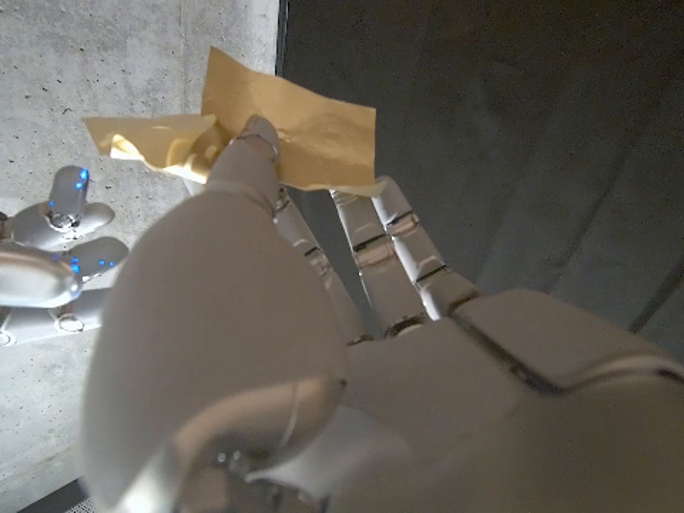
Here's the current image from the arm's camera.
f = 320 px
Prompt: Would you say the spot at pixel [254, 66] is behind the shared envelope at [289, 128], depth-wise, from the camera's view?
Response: yes

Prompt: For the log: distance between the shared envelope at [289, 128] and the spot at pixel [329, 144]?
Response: 1.8 cm

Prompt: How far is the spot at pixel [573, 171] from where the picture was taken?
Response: 40.3 cm

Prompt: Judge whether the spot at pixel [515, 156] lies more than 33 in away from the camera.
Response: no

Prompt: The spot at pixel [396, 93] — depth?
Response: 54.7 cm

